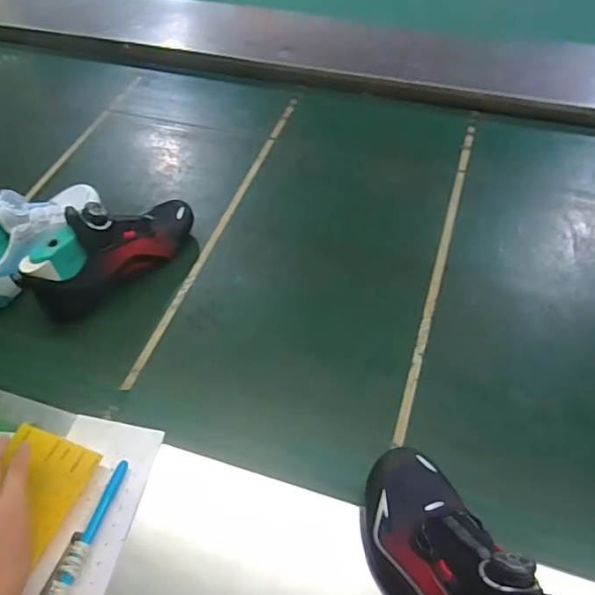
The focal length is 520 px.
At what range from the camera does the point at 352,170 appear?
34.08 inches

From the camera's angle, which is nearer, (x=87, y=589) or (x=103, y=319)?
(x=87, y=589)

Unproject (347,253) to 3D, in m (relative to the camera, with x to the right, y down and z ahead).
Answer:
(0.063, -0.051, 0.751)

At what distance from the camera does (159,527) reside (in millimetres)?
439

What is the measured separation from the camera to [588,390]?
0.619 meters

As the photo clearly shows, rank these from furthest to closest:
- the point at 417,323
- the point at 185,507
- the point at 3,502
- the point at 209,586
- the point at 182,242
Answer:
the point at 182,242 > the point at 417,323 > the point at 185,507 > the point at 209,586 > the point at 3,502

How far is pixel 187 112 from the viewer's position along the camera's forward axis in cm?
102.7

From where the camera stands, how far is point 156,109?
102.6cm

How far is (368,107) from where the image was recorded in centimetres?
105.1

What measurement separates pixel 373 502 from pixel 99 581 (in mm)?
252

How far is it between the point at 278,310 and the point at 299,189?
0.234 meters

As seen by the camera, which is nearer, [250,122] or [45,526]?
[45,526]

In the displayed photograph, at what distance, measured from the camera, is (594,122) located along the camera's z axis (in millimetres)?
1068

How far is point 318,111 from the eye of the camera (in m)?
1.002

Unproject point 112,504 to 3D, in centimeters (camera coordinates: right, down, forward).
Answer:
(-17.6, 19.6, 44.2)

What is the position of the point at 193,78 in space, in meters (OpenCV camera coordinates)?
(-0.216, -0.412, 1.110)

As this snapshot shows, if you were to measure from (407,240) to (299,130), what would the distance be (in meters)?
0.299

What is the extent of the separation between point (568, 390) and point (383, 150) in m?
0.483

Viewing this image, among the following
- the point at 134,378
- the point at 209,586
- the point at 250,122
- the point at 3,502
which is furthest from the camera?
the point at 250,122

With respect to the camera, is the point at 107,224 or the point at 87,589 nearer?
the point at 87,589

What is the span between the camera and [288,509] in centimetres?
46.4

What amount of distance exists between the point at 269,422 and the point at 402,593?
9.19 inches

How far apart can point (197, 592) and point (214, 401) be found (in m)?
0.224
